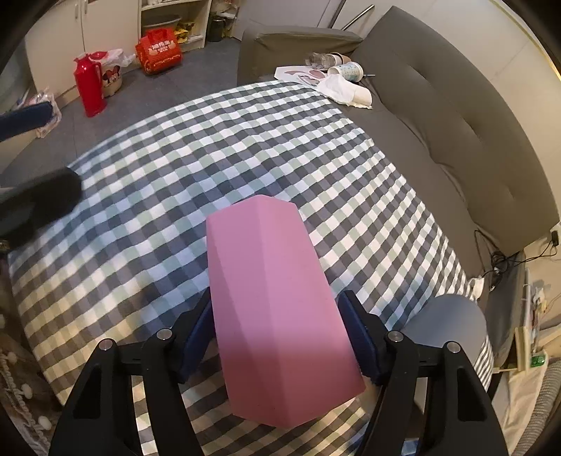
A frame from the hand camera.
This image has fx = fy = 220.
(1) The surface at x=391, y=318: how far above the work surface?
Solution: about 0.0 cm
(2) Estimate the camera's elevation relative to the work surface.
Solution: about 13.3 cm
